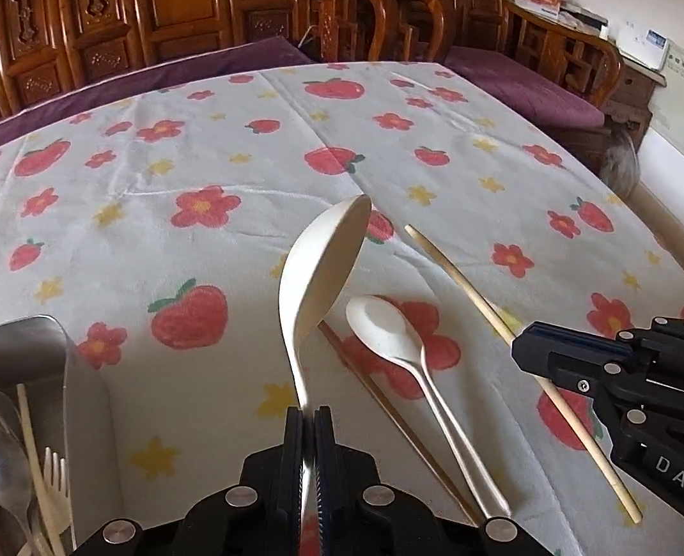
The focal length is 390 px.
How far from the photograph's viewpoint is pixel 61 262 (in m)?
0.246

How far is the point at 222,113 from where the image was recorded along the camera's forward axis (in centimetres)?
41.4

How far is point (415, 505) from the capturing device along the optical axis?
0.073 meters

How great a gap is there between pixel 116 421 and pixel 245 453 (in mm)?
74

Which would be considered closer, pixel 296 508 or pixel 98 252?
pixel 296 508

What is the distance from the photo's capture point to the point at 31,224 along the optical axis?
27.6 centimetres

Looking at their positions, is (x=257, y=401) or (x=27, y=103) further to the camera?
(x=27, y=103)

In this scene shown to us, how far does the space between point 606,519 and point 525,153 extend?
0.383 meters

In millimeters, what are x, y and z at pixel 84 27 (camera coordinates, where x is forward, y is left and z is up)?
(766, 693, 744)

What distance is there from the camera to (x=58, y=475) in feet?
0.436

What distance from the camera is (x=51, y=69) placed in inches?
30.90

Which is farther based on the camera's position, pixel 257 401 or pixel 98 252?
pixel 98 252

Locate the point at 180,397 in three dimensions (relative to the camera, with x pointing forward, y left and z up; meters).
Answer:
(0.188, 0.085, -0.062)

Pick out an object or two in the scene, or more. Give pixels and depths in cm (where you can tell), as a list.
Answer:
- small white spoon [383,327]: 20.5 cm
- dark chopstick [392,417]: 19.0 cm
- big cream ladle [322,270]
- grey metal utensil holder [89,397]: 15.0 cm

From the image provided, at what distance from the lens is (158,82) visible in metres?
0.790

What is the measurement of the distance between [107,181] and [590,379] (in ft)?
1.293

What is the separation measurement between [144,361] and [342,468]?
15.9 cm

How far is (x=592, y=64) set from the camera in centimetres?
95.0
